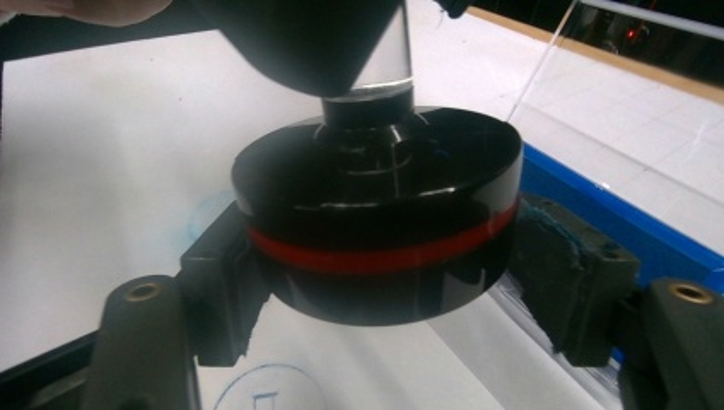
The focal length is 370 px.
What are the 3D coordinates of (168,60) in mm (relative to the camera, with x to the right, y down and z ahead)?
(-179, -133, 341)

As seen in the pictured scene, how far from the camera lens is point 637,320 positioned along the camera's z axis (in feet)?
0.212

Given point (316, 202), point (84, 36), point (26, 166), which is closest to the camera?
point (316, 202)

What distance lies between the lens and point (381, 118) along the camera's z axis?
7.4 centimetres

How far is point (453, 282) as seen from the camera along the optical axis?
0.068 metres

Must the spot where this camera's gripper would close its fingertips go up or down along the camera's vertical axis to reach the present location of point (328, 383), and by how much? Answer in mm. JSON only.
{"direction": "down", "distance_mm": 58}

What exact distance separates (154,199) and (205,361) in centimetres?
16.1

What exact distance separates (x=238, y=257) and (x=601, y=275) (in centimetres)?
6.8

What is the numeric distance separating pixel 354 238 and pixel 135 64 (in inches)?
14.38

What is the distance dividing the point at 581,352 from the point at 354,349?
0.089m

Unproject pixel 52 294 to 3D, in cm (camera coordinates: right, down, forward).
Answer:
(-13.3, 3.9, 15.8)

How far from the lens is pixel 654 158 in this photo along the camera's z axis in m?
0.250

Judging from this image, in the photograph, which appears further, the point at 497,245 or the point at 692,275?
the point at 692,275

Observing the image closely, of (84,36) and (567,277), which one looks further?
(84,36)

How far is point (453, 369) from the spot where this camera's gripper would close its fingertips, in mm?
66

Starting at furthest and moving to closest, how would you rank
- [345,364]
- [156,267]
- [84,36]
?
[84,36]
[156,267]
[345,364]

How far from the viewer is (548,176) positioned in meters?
0.203

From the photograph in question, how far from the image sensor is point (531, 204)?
0.088m

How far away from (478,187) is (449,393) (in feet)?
0.323

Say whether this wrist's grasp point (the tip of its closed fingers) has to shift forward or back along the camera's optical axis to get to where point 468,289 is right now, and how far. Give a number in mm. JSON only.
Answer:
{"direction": "back", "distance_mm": 42}

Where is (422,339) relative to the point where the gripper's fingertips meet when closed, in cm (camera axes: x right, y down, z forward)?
(1.6, 4.7, 3.5)

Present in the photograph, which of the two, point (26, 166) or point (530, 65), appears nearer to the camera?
point (26, 166)

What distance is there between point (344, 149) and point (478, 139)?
0.028 m

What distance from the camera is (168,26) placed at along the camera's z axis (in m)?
0.385

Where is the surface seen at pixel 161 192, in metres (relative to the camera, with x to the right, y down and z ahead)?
(-0.113, -0.007, 0.208)

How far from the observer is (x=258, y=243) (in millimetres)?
71

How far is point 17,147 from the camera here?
23.4cm
